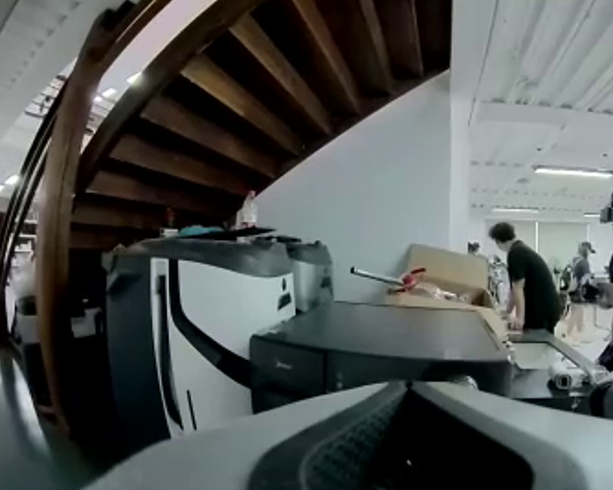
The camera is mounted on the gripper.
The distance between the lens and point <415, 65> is 67 inches.
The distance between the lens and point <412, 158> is 76 inches.
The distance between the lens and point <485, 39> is 48 inches.
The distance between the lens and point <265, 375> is 26 inches.
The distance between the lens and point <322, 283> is 69 inches.
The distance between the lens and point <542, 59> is 54 inches.
